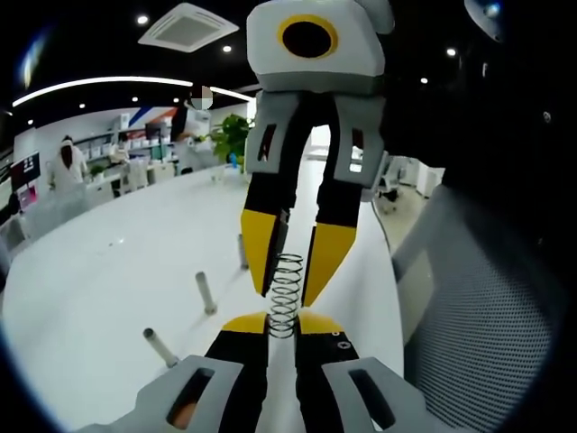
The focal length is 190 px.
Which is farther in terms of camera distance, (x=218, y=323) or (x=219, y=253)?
(x=219, y=253)

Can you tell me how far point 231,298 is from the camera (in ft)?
0.755

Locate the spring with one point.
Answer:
[287, 287]

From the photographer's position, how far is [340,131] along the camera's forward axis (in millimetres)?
97

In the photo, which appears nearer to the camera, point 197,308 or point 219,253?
point 197,308

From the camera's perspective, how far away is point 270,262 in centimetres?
10.1

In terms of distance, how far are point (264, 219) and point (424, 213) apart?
302mm

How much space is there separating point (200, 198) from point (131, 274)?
17.90 inches

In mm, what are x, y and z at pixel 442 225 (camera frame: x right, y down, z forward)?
(236, 4, 216)

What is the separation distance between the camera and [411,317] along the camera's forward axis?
20.8cm

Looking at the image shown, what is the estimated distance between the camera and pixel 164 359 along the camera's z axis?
0.118m

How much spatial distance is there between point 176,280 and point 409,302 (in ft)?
1.189

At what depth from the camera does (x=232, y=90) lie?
430.3 centimetres

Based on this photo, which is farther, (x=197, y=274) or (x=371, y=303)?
(x=371, y=303)

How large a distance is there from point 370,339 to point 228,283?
0.662ft

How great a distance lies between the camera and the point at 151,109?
328.6 centimetres

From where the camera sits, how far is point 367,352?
153 millimetres

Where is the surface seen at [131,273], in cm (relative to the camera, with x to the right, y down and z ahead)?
(-27.2, 8.9, 24.6)
